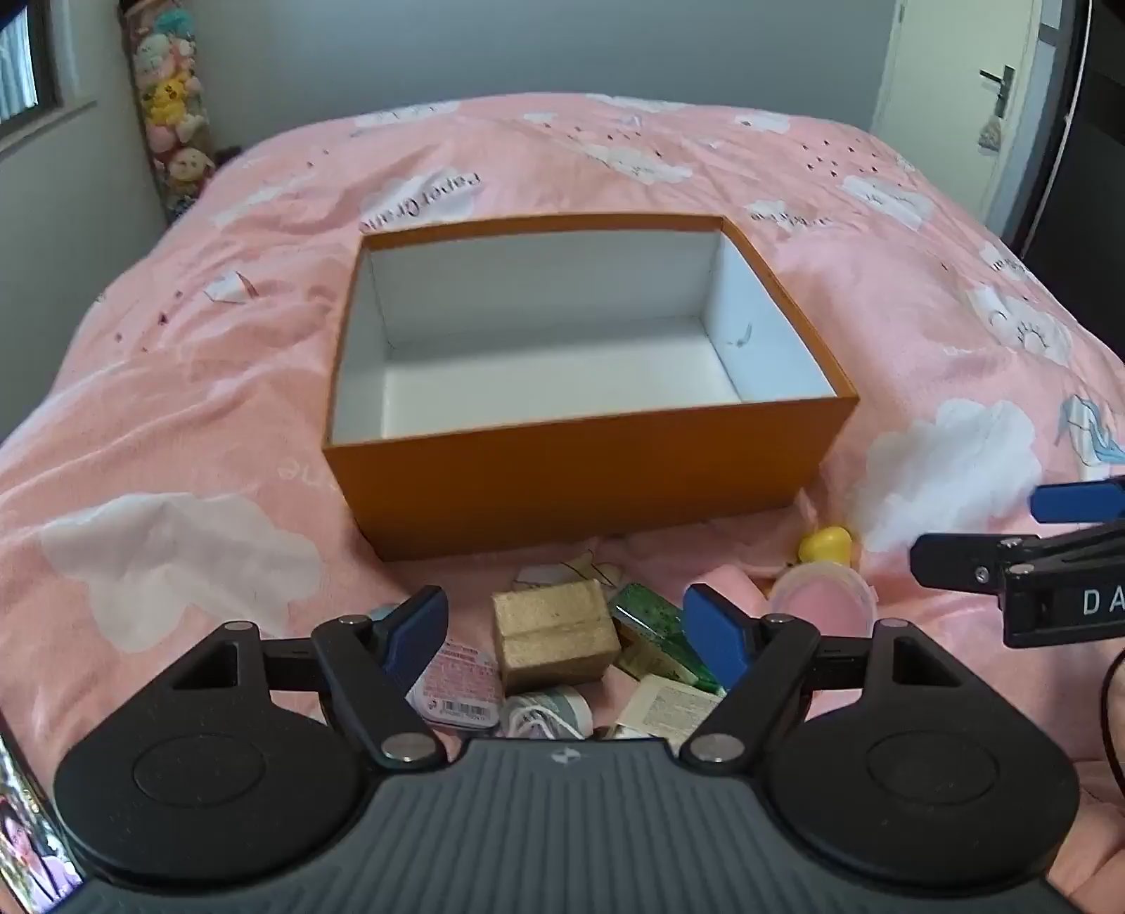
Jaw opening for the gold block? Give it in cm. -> 6.2 cm.
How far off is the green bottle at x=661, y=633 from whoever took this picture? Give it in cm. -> 27.9 cm.
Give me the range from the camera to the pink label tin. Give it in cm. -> 25.9 cm.
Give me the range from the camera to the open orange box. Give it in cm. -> 28.3 cm.
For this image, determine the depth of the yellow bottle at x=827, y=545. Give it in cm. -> 32.2 cm.
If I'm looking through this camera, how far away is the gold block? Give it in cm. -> 25.6 cm.
